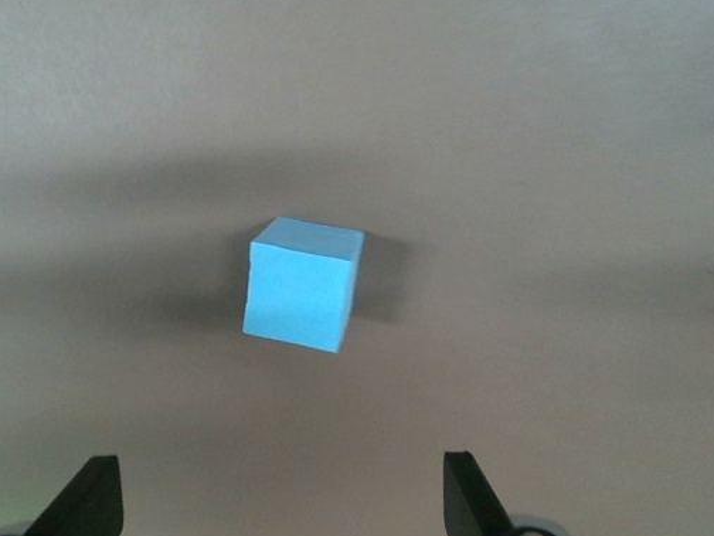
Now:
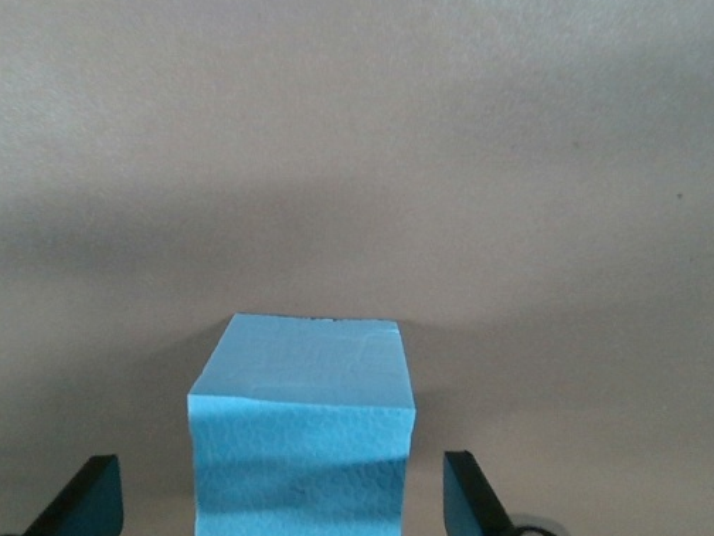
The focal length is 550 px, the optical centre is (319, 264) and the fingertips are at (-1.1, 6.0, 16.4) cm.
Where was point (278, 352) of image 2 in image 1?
[297, 233]
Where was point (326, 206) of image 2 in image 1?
[332, 166]
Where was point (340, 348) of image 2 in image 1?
[328, 238]
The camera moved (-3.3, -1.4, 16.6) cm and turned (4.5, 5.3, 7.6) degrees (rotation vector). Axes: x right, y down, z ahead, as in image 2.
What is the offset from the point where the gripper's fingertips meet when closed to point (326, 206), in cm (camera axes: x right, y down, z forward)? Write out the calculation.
Match in image 1: (332, 166)
Lens distortion: small
Corrected for the turn = (332, 166) rotated by (-4.5, -5.3, -7.6) degrees = (271, 212)
Disparity in x = 271 - 326 = -55 px
Pixels from centre = 271 - 319 = -48 px
Depth = (focal length * move right - pixels from centre * move ahead) / disparity = (550 * (-3.3) - (-48) * 16.6) / (-55) = (-1815 - (-796.8)) / (-55) = -1018.2 / (-55) = 18.5 cm
Right of the camera = (x - centre x) * depth / focal length = (326 - 319) * 18.5 / 550 = 0.2 cm
Down from the camera = (y - centre y) * depth / focal length = (206 - 264) * 18.5 / 550 = -2.0 cm
Offset = (right, down, depth) - fingertips = (0.2, -2.0, 18.5) - (-1.1, 6.0, 16.4) = (1.3, -8.0, 2.1) cm
Between the fingers? no
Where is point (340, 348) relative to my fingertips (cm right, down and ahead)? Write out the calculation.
Match in image 1: (328, 238)
Lens distortion: small
Corrected for the turn = (328, 238) rotated by (-4.5, -5.3, -7.6) degrees = (277, 284)
Disparity in y = 284 - 348 = -64 px
Pixels from centre = 284 - 264 = 20 px
Depth = (focal length * move down - pixels from centre * move ahead) / disparity = (550 * (-1.4) - 20 * 16.6) / (-64) = (-770 - 332) / (-64) = -1102 / (-64) = 17.2 cm
Right of the camera = (x - centre x) * depth / focal length = (340 - 319) * 17.2 / 550 = 0.7 cm
Down from the camera = (y - centre y) * depth / focal length = (348 - 264) * 17.2 / 550 = 2.6 cm
Offset = (right, down, depth) - fingertips = (0.7, 2.6, 17.2) - (-1.1, 6.0, 16.4) = (1.8, -3.4, 0.8) cm
Between the fingers? no
